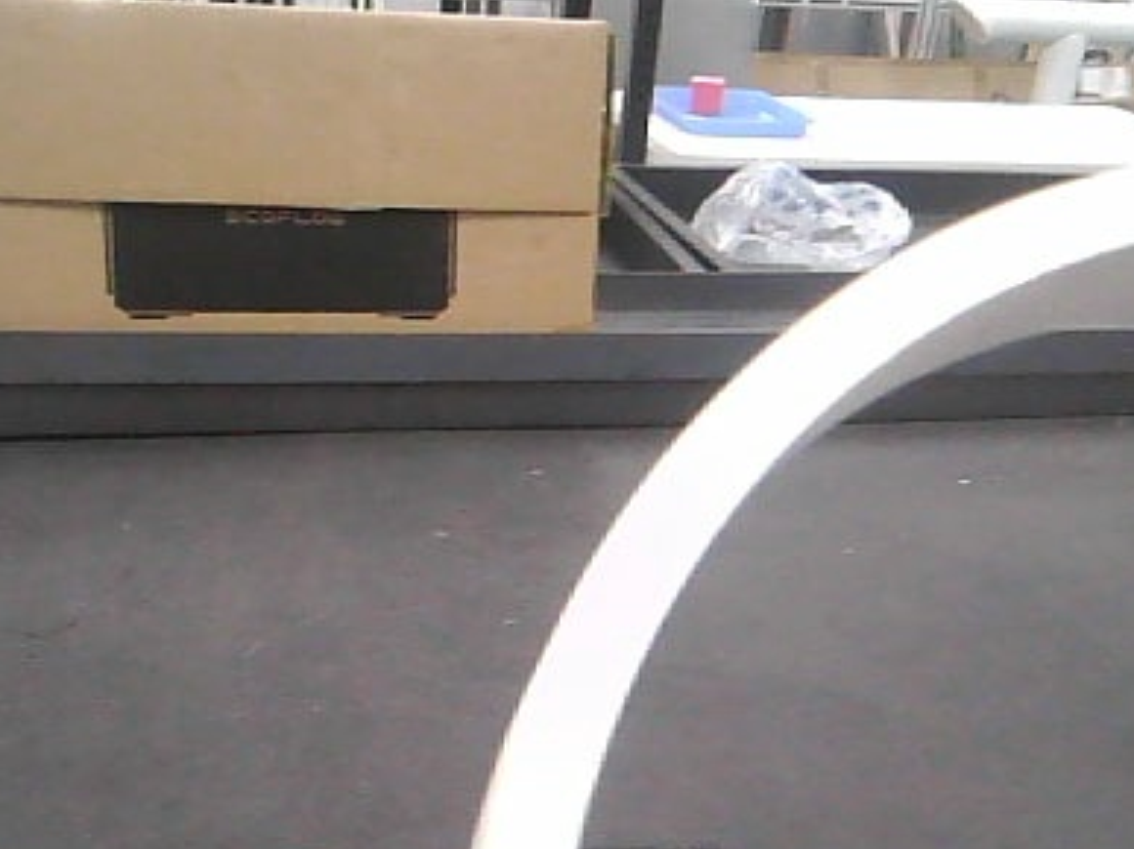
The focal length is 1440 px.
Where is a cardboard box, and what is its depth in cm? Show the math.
Position in the image: (145, 165)
Opposite edges: (249, 330), (259, 5)
Apparent size = sqrt((259 - 249)^2 + (330 - 5)^2) = 325 px
Physical size: about 22.1 cm
Distance from the camera = focal length * physical size / apparent size = 1440 * 22.1 / 325 = 97.9 cm
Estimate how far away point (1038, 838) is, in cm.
68.9
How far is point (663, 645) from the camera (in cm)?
82.2
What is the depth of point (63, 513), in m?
0.94
